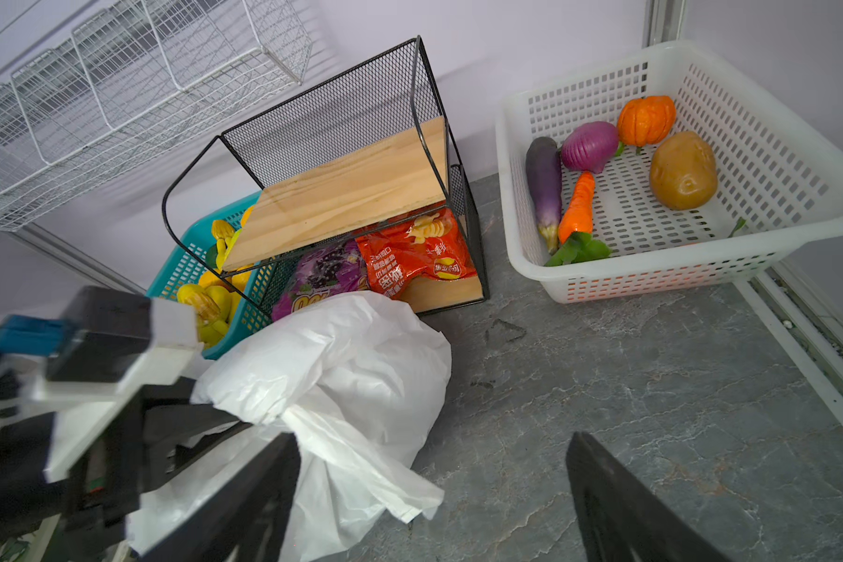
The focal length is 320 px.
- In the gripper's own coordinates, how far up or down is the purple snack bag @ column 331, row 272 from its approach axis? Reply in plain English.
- The TCP, moving up or down in the gripper frame to center on the purple snack bag @ column 331, row 272, needs to go 114 mm down.
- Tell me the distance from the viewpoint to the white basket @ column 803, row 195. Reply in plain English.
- Relative to the camera, the white basket @ column 803, row 195 sits at a depth of 266 mm.
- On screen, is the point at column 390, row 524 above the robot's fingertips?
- No.
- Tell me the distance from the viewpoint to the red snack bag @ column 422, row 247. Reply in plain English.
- Relative to the camera, the red snack bag @ column 422, row 247 sits at a depth of 430 mm.
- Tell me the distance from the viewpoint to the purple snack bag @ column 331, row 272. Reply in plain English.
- Relative to the camera, the purple snack bag @ column 331, row 272 sits at a depth of 445 mm.
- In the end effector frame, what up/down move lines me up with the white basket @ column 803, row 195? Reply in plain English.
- The tool-frame vertical offset from the gripper line to the white basket @ column 803, row 195 comes out to 21 mm up.
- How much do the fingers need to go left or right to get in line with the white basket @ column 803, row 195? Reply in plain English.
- Compared with the fingertips, the white basket @ column 803, row 195 sits off to the side by 318 mm to the right.
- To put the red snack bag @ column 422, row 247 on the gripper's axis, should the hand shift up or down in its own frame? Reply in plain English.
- In the gripper frame, the vertical direction toward the red snack bag @ column 422, row 247 is down.
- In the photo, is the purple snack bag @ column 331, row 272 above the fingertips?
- Yes.
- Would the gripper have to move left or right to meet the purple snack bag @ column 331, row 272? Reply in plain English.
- With respect to the fingers, the purple snack bag @ column 331, row 272 is located on the left.
